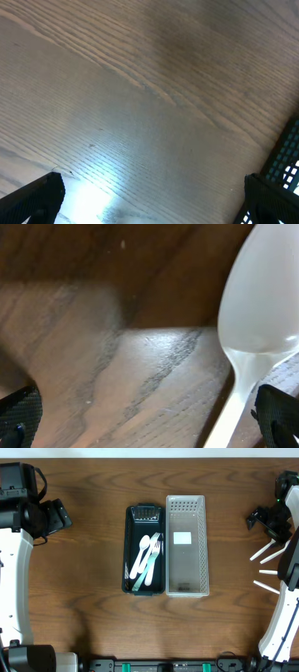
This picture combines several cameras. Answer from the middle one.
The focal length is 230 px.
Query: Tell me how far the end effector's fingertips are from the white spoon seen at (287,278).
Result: Around 6.9 cm.
